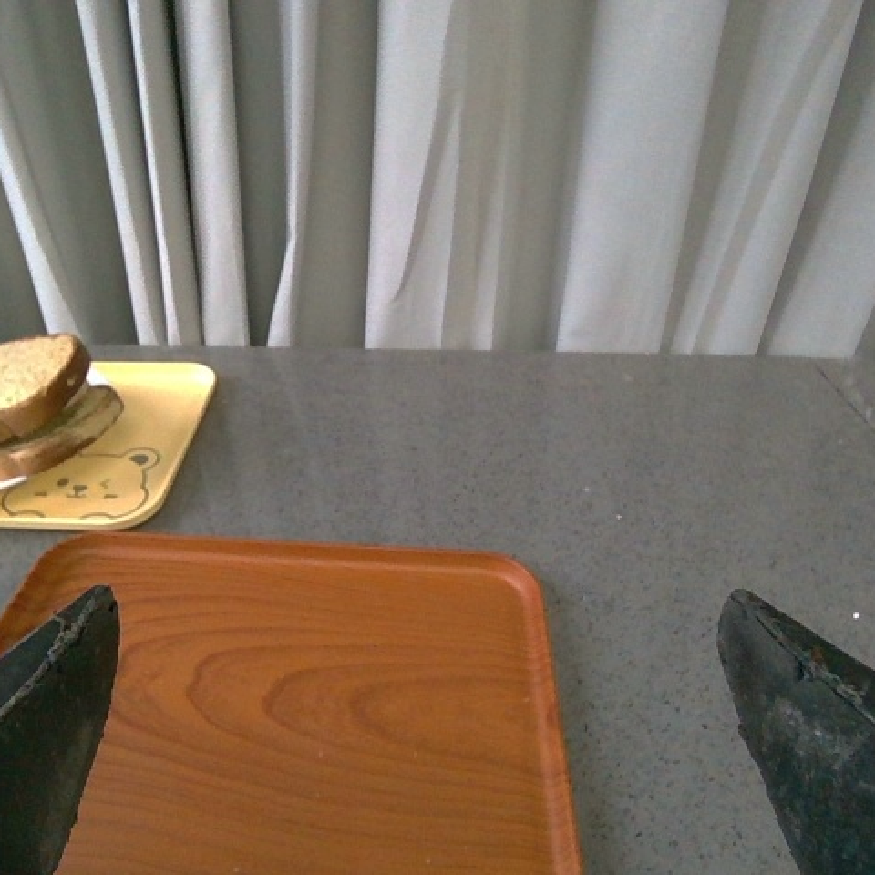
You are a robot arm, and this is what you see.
fingertips to the wooden tray at (332, 710), full move in tool frame pls
(A) 2.2 cm left, 23.1 cm down, 17.6 cm forward
(B) 2.2 cm left, 23.1 cm up, 17.6 cm forward
(C) 2.2 cm right, 23.1 cm down, 17.6 cm forward
(D) 2.2 cm right, 23.1 cm up, 17.6 cm forward
Answer: (A)
